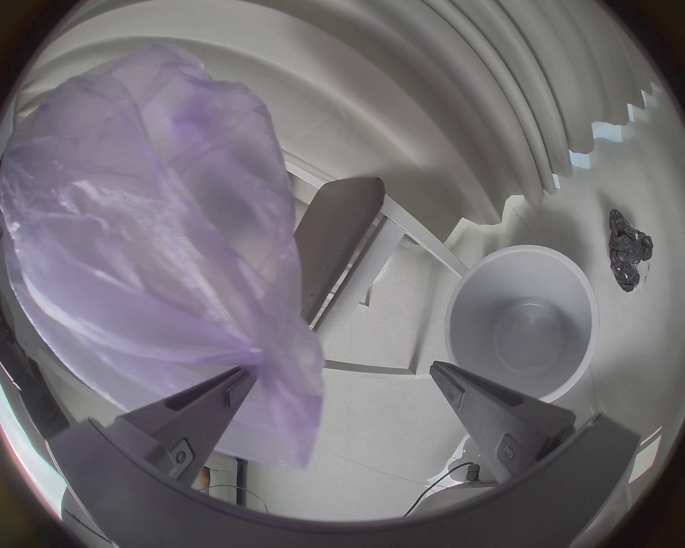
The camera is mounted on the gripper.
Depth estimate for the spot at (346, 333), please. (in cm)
88.5 cm

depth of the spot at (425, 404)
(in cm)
44.0 cm

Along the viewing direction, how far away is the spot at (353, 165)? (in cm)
37.2 cm

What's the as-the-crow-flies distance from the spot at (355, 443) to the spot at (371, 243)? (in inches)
30.2 in

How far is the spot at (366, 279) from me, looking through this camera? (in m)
0.283 m

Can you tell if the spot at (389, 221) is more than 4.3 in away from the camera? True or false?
true

